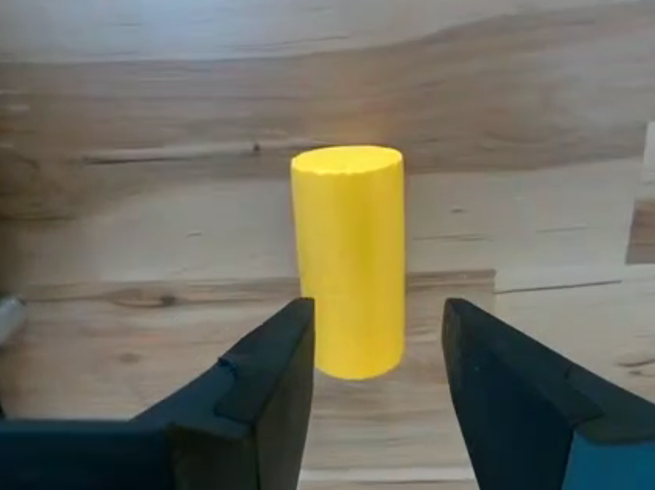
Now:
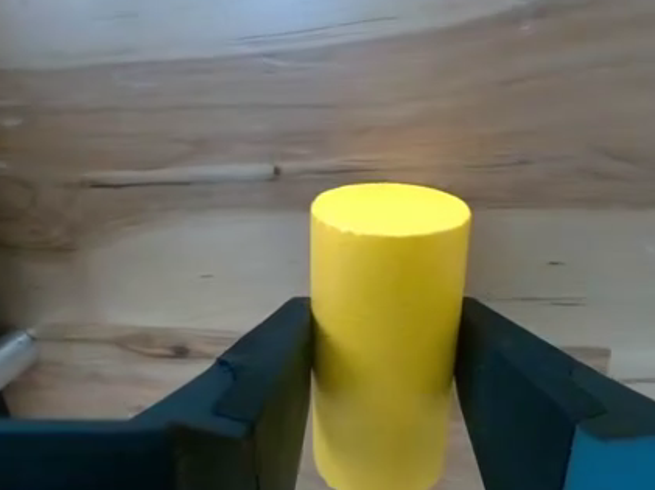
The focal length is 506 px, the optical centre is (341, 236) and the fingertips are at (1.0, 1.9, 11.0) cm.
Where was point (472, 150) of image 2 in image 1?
[402, 131]
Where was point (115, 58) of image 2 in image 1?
[124, 57]
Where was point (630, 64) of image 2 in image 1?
[504, 75]
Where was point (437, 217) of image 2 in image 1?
[384, 158]
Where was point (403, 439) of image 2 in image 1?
[373, 323]
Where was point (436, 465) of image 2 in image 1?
[399, 342]
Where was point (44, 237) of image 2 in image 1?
[43, 208]
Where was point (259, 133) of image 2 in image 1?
[243, 118]
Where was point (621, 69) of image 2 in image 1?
[498, 78]
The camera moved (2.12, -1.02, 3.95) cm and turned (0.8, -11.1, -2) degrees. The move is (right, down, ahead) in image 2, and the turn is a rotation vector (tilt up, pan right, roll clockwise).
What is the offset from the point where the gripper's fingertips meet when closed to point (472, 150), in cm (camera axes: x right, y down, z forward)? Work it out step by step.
Match in image 1: (402, 131)
Lens distortion: small
With the camera's turn undone = (402, 131) rotated by (-0.8, 11.1, 2) degrees = (509, 138)
Parallax in x = 509 - 472 = 37 px
Pixels from centre = 509 - 341 = 168 px
Depth = (focal length * move right - pixels from centre * move ahead) / parallax = (506 * 2.12 - 168 * 3.95) / 37 = (1072.72 - 663.6) / 37 = 409.12 / 37 = 11.1 cm
Right of the camera = (x - centre x) * depth / focal length = (472 - 341) * 11.1 / 506 = 2.9 cm
Down from the camera = (y - centre y) * depth / focal length = (150 - 236) * 11.1 / 506 = -1.9 cm
Offset = (right, down, depth) - fingertips = (2.9, -1.9, 11.1) - (1.0, 1.9, 11.0) = (1.9, -3.8, 0.1) cm
If I closed now, would that point be between the fingertips? no
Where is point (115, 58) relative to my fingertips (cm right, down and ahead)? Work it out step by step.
Match in image 1: (124, 57)
Lens distortion: small
With the camera's turn undone = (124, 57) rotated by (-0.8, 11.1, 2) degrees = (239, 70)
Parallax in x = 239 - 115 = 124 px
Pixels from centre = 239 - 341 = -102 px
Depth = (focal length * move right - pixels from centre * move ahead) / parallax = (506 * 2.12 - (-102) * 3.95) / 124 = (1072.72 - (-402.9)) / 124 = 1475.62 / 124 = 11.9 cm
Right of the camera = (x - centre x) * depth / focal length = (115 - 341) * 11.9 / 506 = -5.3 cm
Down from the camera = (y - centre y) * depth / focal length = (58 - 236) * 11.9 / 506 = -4.2 cm
Offset = (right, down, depth) - fingertips = (-5.3, -4.2, 11.9) - (1.0, 1.9, 11.0) = (-6.3, -6.1, 0.9) cm
If I closed now, would that point be between the fingertips? no
